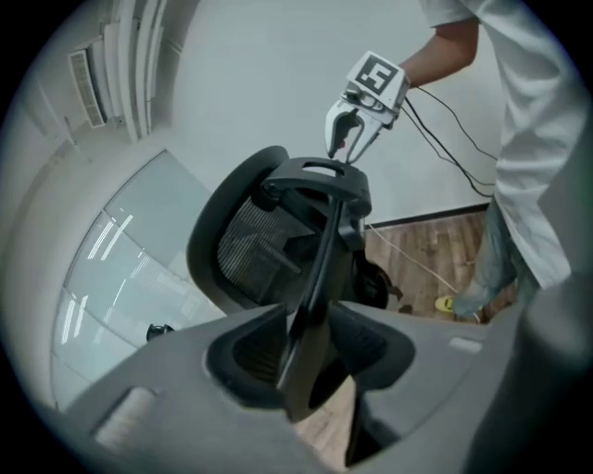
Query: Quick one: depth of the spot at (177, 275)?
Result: 1.25 metres
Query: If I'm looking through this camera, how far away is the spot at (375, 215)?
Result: 1.22 metres
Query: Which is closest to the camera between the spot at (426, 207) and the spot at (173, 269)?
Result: The spot at (426, 207)
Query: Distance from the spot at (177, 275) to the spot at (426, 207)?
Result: 2.57 metres
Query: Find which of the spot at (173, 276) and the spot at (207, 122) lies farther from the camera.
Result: The spot at (173, 276)
